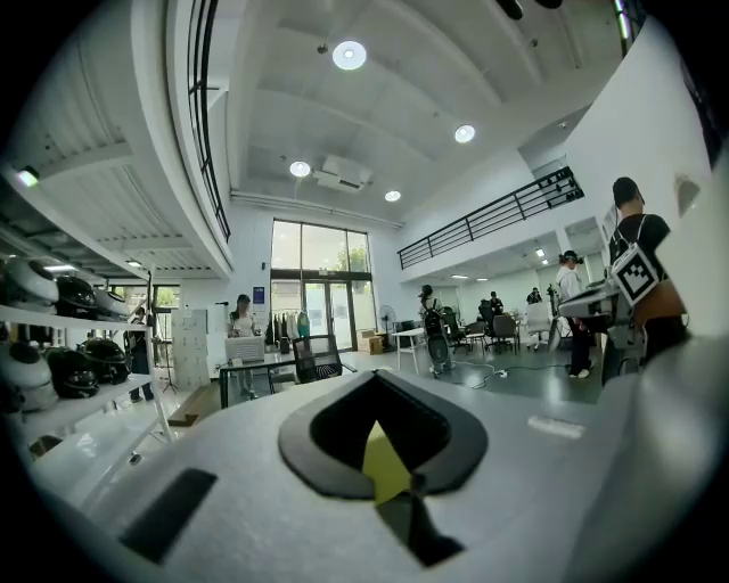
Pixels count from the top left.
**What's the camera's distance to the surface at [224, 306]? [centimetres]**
I'd say 339.3 cm.

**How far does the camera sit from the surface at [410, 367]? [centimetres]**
Roughly 326.2 cm from the viewpoint.

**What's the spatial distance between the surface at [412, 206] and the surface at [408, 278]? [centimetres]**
My estimate is 298.0 cm.

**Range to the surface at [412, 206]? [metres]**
I'd say 6.570 m.

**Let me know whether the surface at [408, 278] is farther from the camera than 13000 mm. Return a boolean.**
False

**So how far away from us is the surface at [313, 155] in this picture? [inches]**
Depth: 160.7 in.

